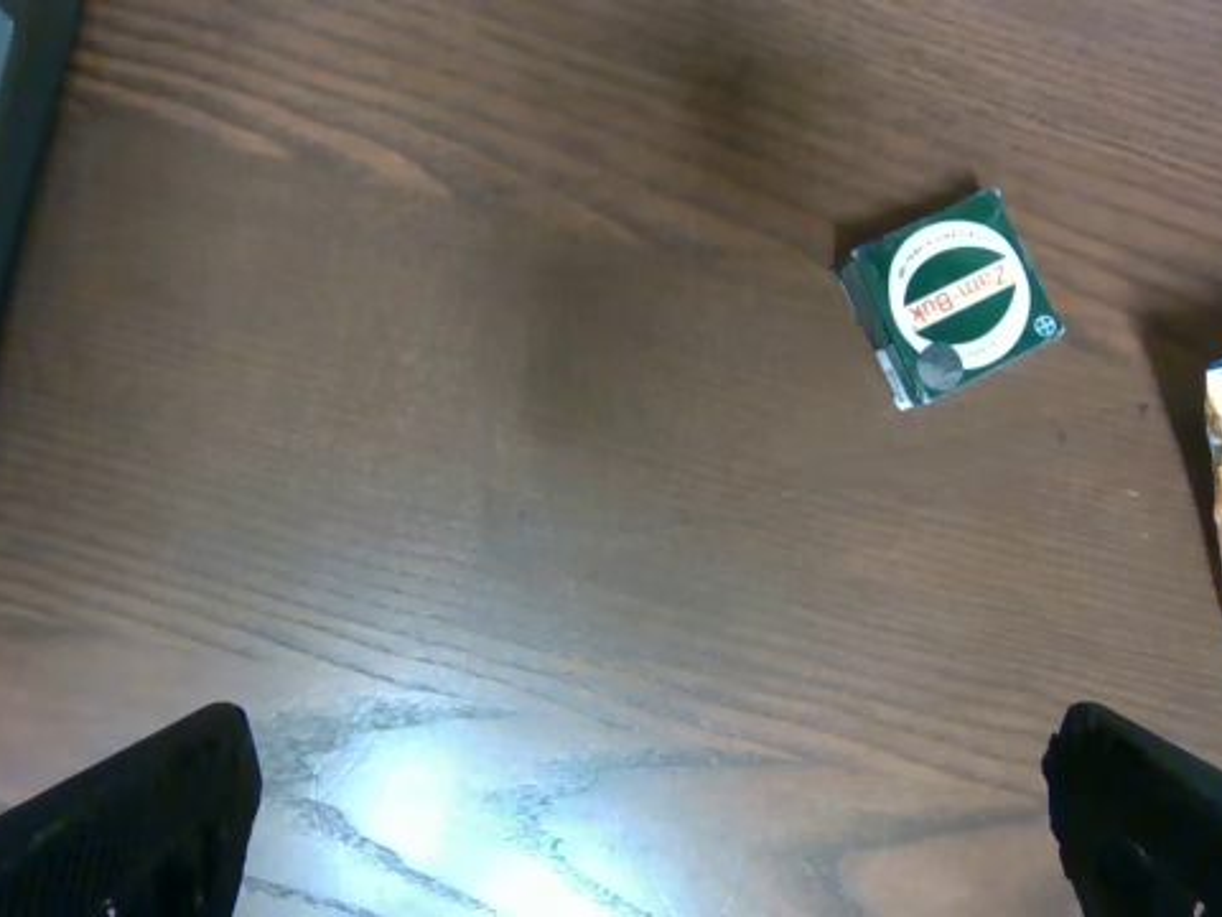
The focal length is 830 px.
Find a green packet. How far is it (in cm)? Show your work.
Pixel: (948, 296)
Edges: (868, 336), (1030, 262)
Size in the image = √((1030 - 868)² + (336 - 262)²) = 178 px
Real size ≈ 6.6 cm
Distance from the camera = focal length · real size / size in the image = 830 · 6.6 / 178 = 30.8 cm
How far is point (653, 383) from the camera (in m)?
0.32
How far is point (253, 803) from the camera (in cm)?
9.8
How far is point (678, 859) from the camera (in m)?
0.31
